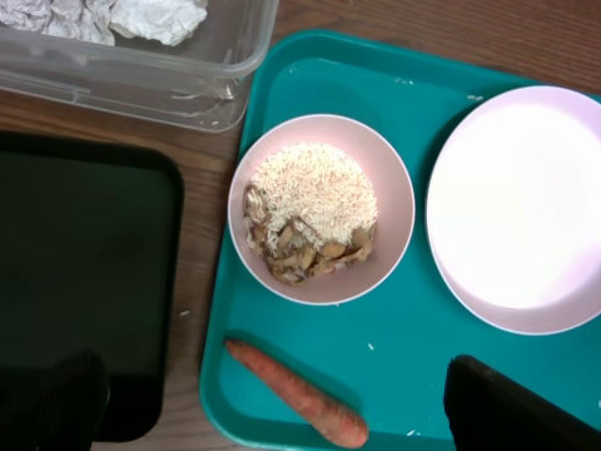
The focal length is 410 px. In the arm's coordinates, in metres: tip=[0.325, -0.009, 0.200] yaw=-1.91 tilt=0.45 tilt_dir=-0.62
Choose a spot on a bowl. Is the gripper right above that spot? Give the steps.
Bowl: at (336, 130)
Where the gripper would land: (240, 266)
Error right in the image ≈ 0.062 m
Error up in the image ≈ 0.093 m
Image right, in the arm's axes = (cos(yaw), sin(yaw)) = (cos(-1.91), sin(-1.91)) = (-0.333, -0.943)
Image up, in the arm's axes = (-sin(yaw), cos(yaw)) = (0.943, -0.333)
Move = error right × image right + error up × image up = 0.062 × (-0.333, -0.943) + 0.093 × (0.943, -0.333) = (0.067, -0.089) m
Goal = tip + move = (0.325, -0.009) + (0.067, -0.089) = (0.392, -0.098) m
Length of the move = √(0.067² + (-0.089)²) = 0.111 m
Lined up (within 0.02 m)? 0.111 ≥ 0.02, so no
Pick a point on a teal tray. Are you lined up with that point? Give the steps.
Teal tray: at (408, 92)
Where the gripper would land: (240, 266)
Error right in the image ≈ 0.128 m
Error up in the image ≈ 0.131 m
Image right, in the arm's axes = (cos(yaw), sin(yaw)) = (cos(-1.91), sin(-1.91)) = (-0.333, -0.943)
Image up, in the arm's axes = (-sin(yaw), cos(yaw)) = (0.943, -0.333)
Move = error right × image right + error up × image up = 0.128 × (-0.333, -0.943) + 0.131 × (0.943, -0.333) = (0.081, -0.164) m
Goal = tip + move = (0.325, -0.009) + (0.081, -0.164) = (0.406, -0.173) m
Length of the move = √(0.081² + (-0.164)²) = 0.183 m
Lined up (within 0.02 m)? 0.183 ≥ 0.02, so no
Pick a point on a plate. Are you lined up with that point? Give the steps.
Plate: at (540, 194)
Where the gripper would land: (240, 266)
Error right in the image ≈ 0.239 m
Error up in the image ≈ 0.055 m
Image right, in the arm's axes = (cos(yaw), sin(yaw)) = (cos(-1.91), sin(-1.91)) = (-0.333, -0.943)
Image up, in the arm's axes = (-sin(yaw), cos(yaw)) = (0.943, -0.333)
Move = error right × image right + error up × image up = 0.239 × (-0.333, -0.943) + 0.055 × (0.943, -0.333) = (-0.028, -0.244) m
Goal = tip + move = (0.325, -0.009) + (-0.028, -0.244) = (0.297, -0.253) m
Length of the move = √((-0.028)² + (-0.244)²) = 0.246 m
Lined up (within 0.02 m)? 0.246 ≥ 0.02, so no
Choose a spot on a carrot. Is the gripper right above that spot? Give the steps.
Carrot: at (331, 417)
Where the gripper would land: (240, 266)
Error right in the image ≈ 0.064 m
Error up in the image ≈ -0.106 m
Image right, in the arm's axes = (cos(yaw), sin(yaw)) = (cos(-1.91), sin(-1.91)) = (-0.333, -0.943)
Image up, in the arm's axes = (-sin(yaw), cos(yaw)) = (0.943, -0.333)
Move = error right × image right + error up × image up = 0.064 × (-0.333, -0.943) + (-0.106) × (0.943, -0.333) = (-0.121, -0.025) m
Goal = tip + move = (0.325, -0.009) + (-0.121, -0.025) = (0.204, -0.034) m
Length of the move = √((-0.121)² + (-0.025)²) = 0.124 m
Lined up (within 0.02 m)? 0.124 ≥ 0.02, so no
